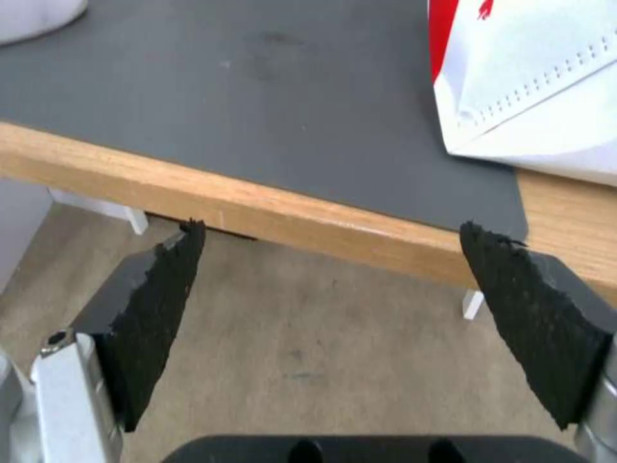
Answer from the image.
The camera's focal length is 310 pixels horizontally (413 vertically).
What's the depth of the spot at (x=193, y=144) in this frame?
Roughly 0.245 meters.
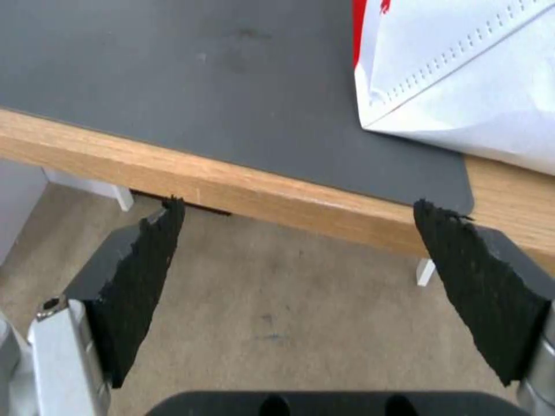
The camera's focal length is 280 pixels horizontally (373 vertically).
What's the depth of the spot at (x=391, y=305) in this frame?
Roughly 1.004 meters.
